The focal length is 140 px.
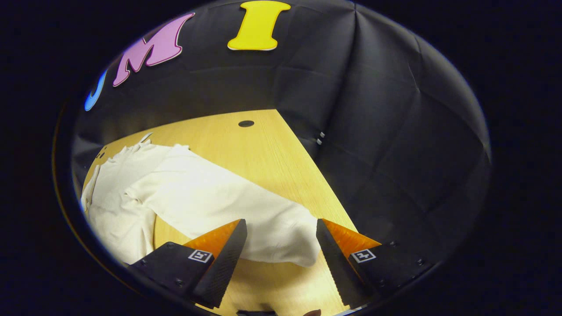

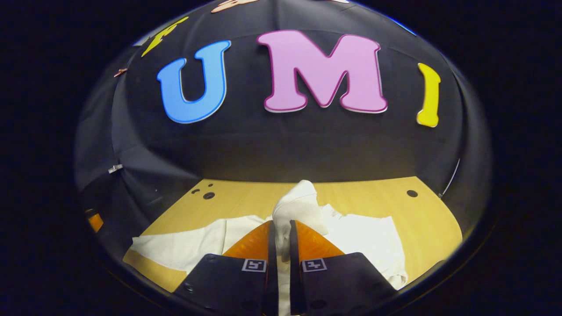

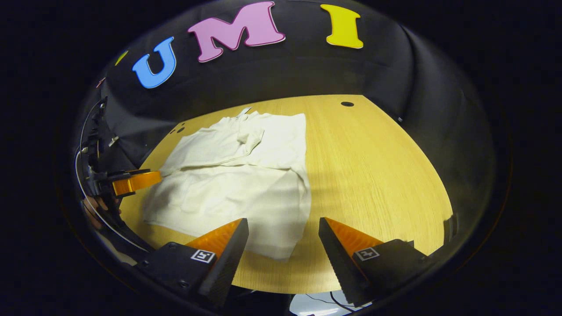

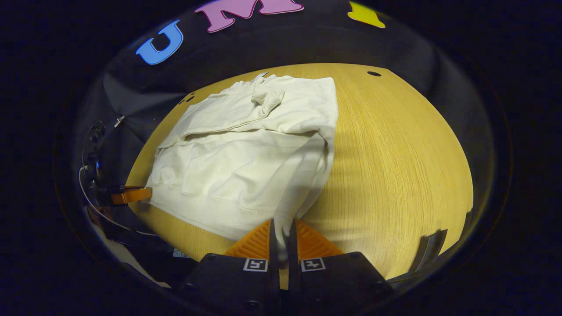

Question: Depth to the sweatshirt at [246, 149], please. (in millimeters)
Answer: The sweatshirt at [246, 149] has a depth from the camera of 221 mm.

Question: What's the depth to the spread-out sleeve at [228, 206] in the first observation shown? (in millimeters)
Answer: The depth of the spread-out sleeve at [228, 206] in the first observation shown is 216 mm.

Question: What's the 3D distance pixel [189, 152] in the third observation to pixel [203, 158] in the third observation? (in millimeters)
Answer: The straight-line distance between pixel [189, 152] in the third observation and pixel [203, 158] in the third observation is 75 mm.

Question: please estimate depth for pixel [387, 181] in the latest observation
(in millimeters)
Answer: The depth of pixel [387, 181] in the latest observation is 153 mm.

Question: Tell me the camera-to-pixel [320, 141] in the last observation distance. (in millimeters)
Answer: Measured from the camera, pixel [320, 141] in the last observation is 198 mm away.

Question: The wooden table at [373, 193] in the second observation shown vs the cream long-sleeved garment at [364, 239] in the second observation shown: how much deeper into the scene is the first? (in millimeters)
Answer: Depth-wise, the wooden table at [373, 193] in the second observation shown exceeds the cream long-sleeved garment at [364, 239] in the second observation shown by 190 mm.

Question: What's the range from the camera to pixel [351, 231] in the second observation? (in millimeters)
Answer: Pixel [351, 231] in the second observation lies at roughly 300 mm from the camera.

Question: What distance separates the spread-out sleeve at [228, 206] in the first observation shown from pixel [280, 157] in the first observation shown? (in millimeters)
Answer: Straight-line distance, the spread-out sleeve at [228, 206] in the first observation shown to pixel [280, 157] in the first observation shown: 177 mm.

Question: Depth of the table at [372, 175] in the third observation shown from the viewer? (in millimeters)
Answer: The range from the camera to the table at [372, 175] in the third observation shown is 246 mm.

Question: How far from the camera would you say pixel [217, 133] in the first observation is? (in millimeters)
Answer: The camera is separated from pixel [217, 133] in the first observation by 414 mm.

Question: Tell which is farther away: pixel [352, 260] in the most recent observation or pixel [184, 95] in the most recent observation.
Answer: Measured from the camera, the farther of pixel [352, 260] in the most recent observation and pixel [184, 95] in the most recent observation is pixel [184, 95] in the most recent observation.

